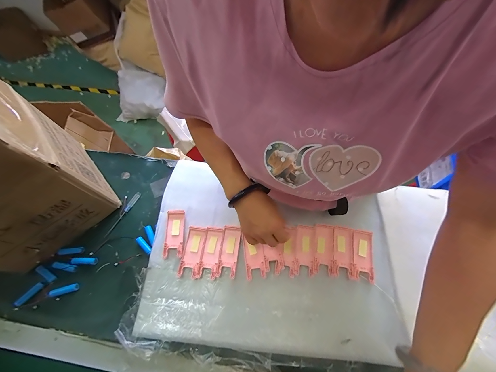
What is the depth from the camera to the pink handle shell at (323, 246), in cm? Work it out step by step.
Edges: (319, 224), (316, 273)
Physical size parallel to the image plane ≈ 10.3 cm
Size in pixels = √((319 - 316)² + (273 - 224)²) = 49 px
Focal length ≈ 210 px
Depth = focal length × physical size / size in pixels = 210 × 10.3 / 49 = 44.1 cm
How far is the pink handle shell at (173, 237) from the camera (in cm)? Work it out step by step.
Edges: (171, 210), (165, 258)
Physical size parallel to the image plane ≈ 10.7 cm
Size in pixels = √((171 - 165)² + (258 - 210)²) = 48 px
Depth = focal length × physical size / size in pixels = 210 × 10.7 / 48 = 46.8 cm
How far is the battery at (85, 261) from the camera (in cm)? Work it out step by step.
Edges: (70, 261), (98, 261)
Physical size parallel to the image plane ≈ 6.0 cm
Size in pixels = 98 - 70 = 28 px
Depth = focal length × physical size / size in pixels = 210 × 6.0 / 28 = 45.0 cm
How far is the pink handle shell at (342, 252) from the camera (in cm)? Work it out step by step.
Edges: (349, 228), (349, 278)
Physical size parallel to the image plane ≈ 10.5 cm
Size in pixels = 278 - 228 = 50 px
Depth = focal length × physical size / size in pixels = 210 × 10.5 / 50 = 44.1 cm
